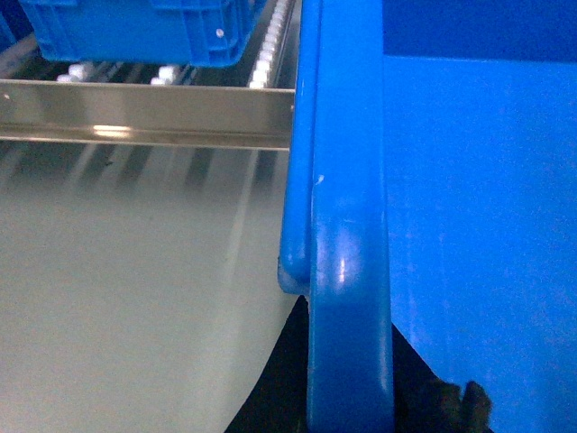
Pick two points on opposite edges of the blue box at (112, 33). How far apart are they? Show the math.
Physical span ~ 35.3 cm
Edges: (35, 33), (251, 33)
Apparent span = 251 - 35 = 216 px
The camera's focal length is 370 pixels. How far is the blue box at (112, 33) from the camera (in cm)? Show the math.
Depth = focal length * physical span / apparent span = 370 * 35.3 / 216 = 60.5 cm
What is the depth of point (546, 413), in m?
0.200
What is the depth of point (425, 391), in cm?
6.1
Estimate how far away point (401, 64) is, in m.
0.279
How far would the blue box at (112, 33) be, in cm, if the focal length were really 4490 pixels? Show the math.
Depth = focal length * physical span / apparent span = 4490 * 35.3 / 216 = 733.8 cm
